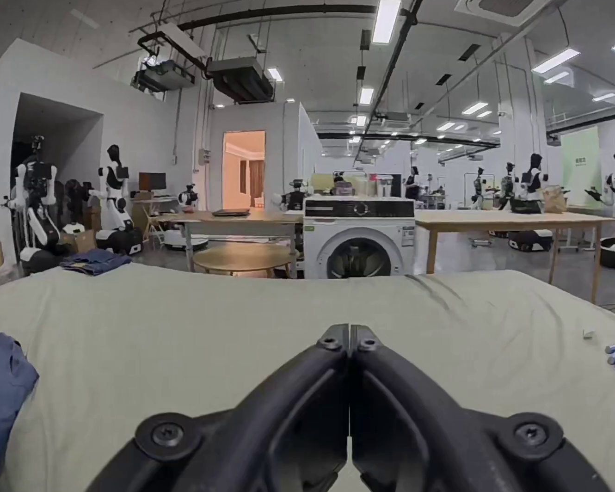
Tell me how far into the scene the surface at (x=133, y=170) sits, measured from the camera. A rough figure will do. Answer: 460 cm
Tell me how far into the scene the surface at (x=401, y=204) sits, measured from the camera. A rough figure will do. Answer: 128 cm
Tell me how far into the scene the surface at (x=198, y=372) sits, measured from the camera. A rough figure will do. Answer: 42 cm
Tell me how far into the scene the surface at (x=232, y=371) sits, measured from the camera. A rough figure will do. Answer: 44 cm
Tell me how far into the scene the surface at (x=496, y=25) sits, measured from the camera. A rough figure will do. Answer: 357 cm
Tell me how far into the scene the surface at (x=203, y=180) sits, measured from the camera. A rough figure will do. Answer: 611 cm
